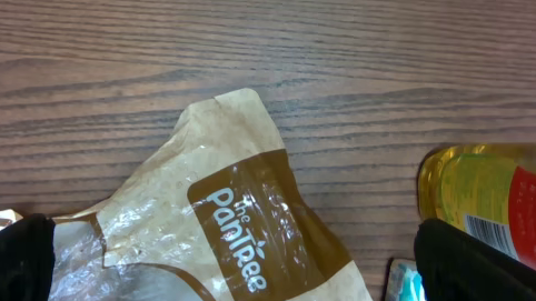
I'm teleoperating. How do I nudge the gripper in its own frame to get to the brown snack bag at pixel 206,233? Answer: 1.9 cm left, then 6.2 cm down, then 6.3 cm forward
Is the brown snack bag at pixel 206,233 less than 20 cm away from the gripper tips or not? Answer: yes
